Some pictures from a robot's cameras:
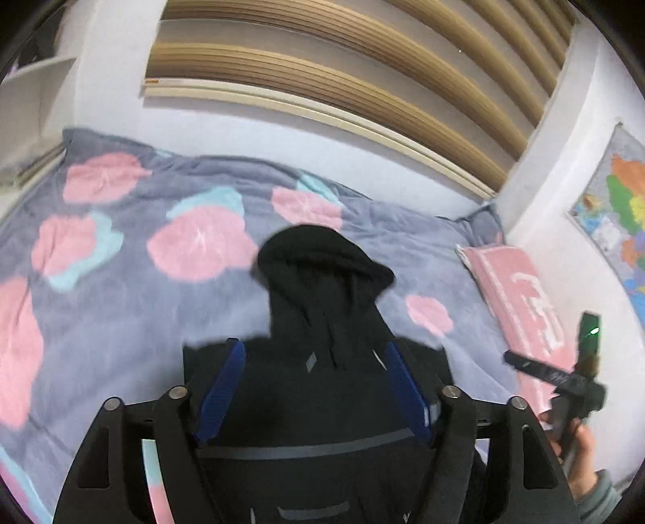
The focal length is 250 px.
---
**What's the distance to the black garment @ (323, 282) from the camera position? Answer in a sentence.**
The black garment @ (323, 282) sits about 48 centimetres away.

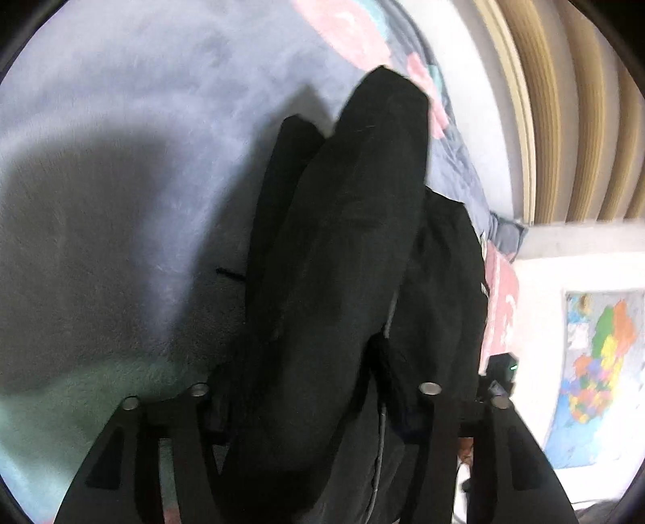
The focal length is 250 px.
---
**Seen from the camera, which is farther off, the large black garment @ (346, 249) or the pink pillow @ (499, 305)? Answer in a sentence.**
The more distant is the pink pillow.

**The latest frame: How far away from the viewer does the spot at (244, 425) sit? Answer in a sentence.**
It's roughly 6 centimetres from the lens.

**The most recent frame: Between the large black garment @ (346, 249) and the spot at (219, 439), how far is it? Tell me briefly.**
Straight line: 8 centimetres.

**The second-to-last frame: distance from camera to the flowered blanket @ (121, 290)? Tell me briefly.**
Approximately 32 centimetres.

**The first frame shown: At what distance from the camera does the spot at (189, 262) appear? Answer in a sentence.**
The camera is 43 centimetres from the spot at (189, 262).

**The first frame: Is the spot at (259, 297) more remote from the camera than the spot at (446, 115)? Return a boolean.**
false

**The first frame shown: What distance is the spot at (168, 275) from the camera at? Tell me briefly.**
About 39 centimetres from the camera.

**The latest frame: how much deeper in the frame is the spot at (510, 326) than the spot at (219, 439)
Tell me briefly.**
About 70 centimetres further away.

